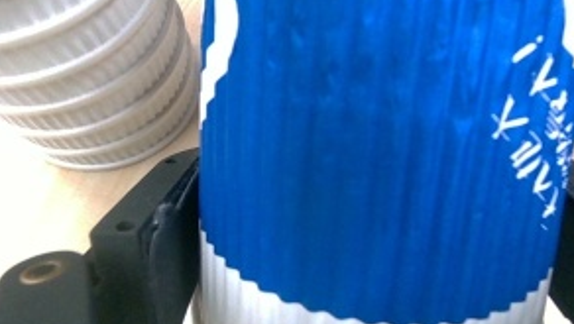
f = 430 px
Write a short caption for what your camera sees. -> Close-up of ridged, cup-like containers
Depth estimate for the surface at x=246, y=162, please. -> Approximately 55 millimetres
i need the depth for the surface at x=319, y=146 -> Approximately 50 millimetres
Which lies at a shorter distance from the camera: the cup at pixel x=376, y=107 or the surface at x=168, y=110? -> The cup at pixel x=376, y=107
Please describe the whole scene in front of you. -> A ridged blue and white container with white lettering fills much of the view, very close to the camera. Black gripper parts are visible at the lower left and right edge. Behind them, a white ringed object that looks like stacked cups rests on a light, wood-coloured surface.
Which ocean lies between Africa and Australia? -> The Indian Ocean
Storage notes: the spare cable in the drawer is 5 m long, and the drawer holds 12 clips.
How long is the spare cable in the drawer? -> The spare cable is 5 m long.
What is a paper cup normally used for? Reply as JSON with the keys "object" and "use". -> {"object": "paper cup", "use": "holding drinks"}
